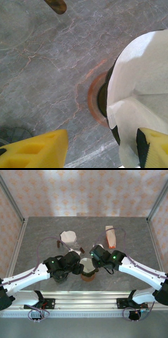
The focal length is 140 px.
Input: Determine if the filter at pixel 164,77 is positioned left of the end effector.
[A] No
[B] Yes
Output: A
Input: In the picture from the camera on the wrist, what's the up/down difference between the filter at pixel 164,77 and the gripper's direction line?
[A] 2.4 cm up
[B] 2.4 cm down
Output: A
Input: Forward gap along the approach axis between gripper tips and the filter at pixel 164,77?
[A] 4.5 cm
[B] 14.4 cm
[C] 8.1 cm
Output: A
